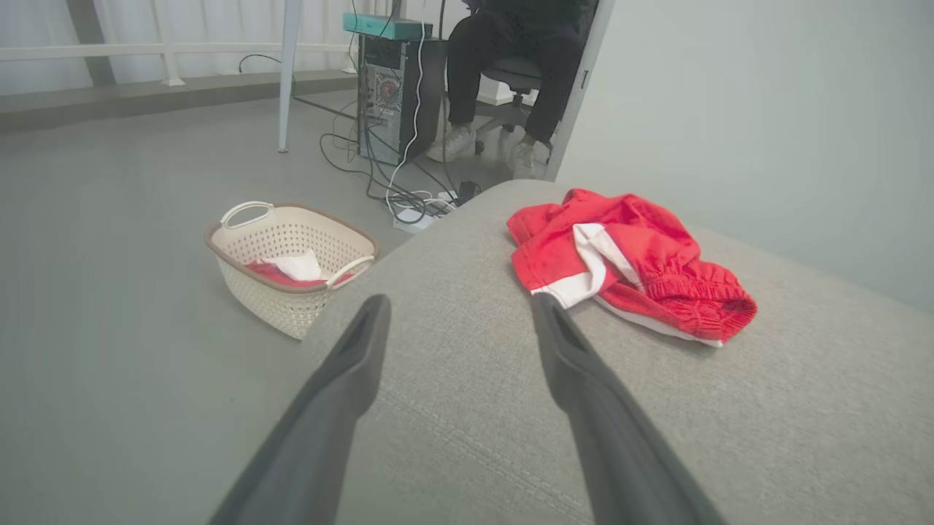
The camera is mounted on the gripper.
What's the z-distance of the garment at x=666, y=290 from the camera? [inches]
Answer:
Roughly 11.0 inches.
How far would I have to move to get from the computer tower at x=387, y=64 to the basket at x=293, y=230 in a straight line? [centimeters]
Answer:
My estimate is 82.6 centimeters.
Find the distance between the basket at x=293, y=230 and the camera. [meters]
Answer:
0.855 meters.
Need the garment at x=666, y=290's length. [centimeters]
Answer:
It's 21.9 centimeters long.
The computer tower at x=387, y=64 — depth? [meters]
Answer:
That's 1.309 meters.
